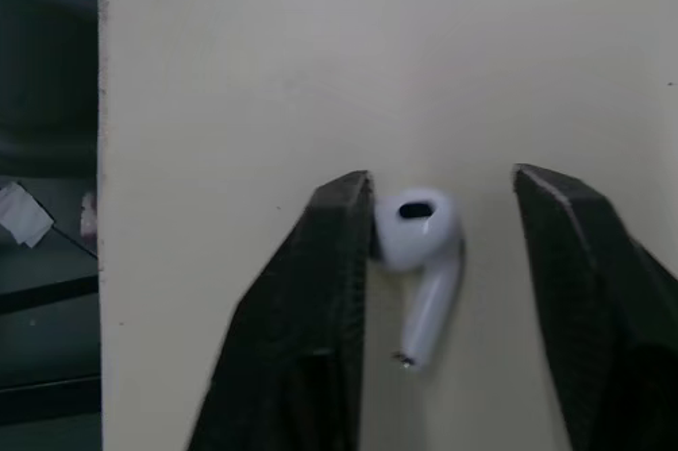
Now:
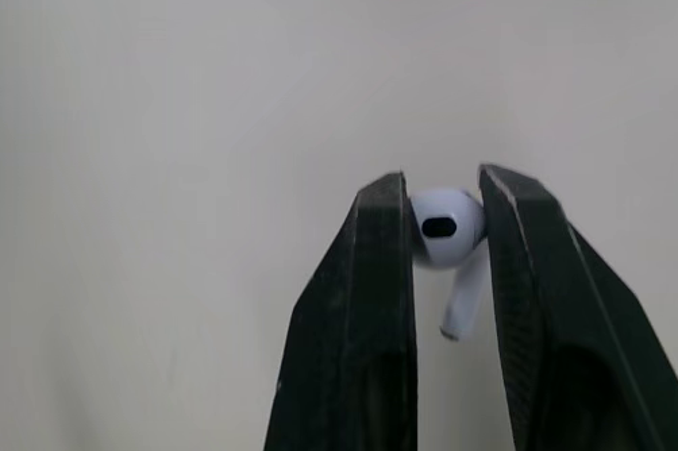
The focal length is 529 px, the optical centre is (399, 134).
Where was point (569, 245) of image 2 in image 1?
on the gripper
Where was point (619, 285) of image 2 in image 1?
on the gripper
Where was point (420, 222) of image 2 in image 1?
on the gripper
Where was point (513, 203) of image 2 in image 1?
on the gripper
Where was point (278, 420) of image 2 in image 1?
on the gripper
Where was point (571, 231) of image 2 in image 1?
on the gripper
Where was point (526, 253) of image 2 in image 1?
on the gripper
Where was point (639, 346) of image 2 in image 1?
on the gripper
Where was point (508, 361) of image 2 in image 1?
on the gripper
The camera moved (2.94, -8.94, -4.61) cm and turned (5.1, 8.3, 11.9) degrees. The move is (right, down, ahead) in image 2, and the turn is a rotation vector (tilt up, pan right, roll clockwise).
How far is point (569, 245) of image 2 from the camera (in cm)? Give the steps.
Match in image 1: it moves with the camera, so can't triangulate
Estimated depth ≈ 7.1 cm
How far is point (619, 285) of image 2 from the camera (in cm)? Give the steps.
Match in image 1: it moves with the camera, so can't triangulate
Estimated depth ≈ 6.7 cm
